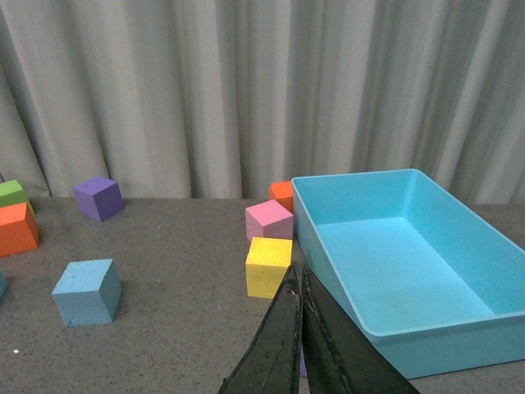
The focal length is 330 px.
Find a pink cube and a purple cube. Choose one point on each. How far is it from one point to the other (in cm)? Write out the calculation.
Pink cube: pixel (268, 221), depth ≈ 51.2 cm
Purple cube: pixel (99, 197), depth ≈ 61.0 cm
Gap across the image ≈ 31.8 cm
Depth gap = 61.0 - 51.2 = 9.8 cm
Total distance = sqrt(gap across the image^2 + depth gap^2) = sqrt(31.8^2 + 9.8^2) = 33.3 cm
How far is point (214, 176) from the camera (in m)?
0.69
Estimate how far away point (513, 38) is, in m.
0.58
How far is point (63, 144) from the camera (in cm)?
63.2
